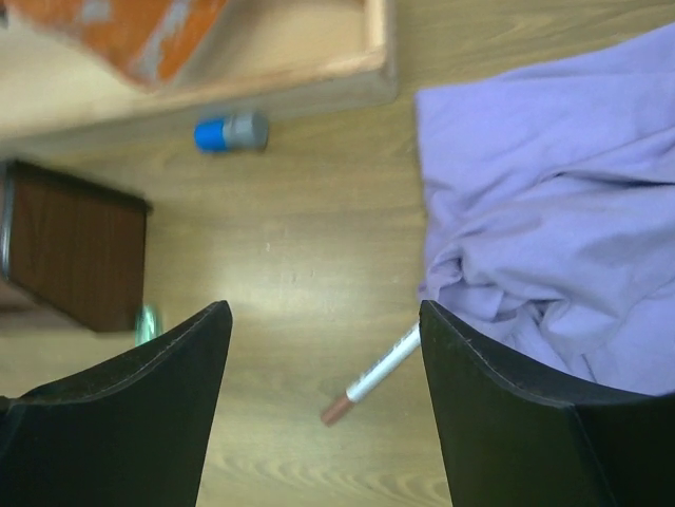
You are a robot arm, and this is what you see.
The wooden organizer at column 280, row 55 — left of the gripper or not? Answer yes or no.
yes
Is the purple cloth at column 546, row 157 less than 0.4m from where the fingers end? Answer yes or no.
yes
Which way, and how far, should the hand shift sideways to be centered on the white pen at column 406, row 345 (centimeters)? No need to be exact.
Estimate: 6cm to the right.
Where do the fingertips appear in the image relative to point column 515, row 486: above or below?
The fingertips appear above point column 515, row 486 in the image.
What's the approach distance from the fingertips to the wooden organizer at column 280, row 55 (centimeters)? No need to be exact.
The wooden organizer at column 280, row 55 is 33cm ahead.
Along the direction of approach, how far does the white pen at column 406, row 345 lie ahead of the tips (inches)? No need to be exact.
Roughly 3in ahead of the tips.
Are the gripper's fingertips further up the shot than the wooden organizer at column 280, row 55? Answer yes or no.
No.
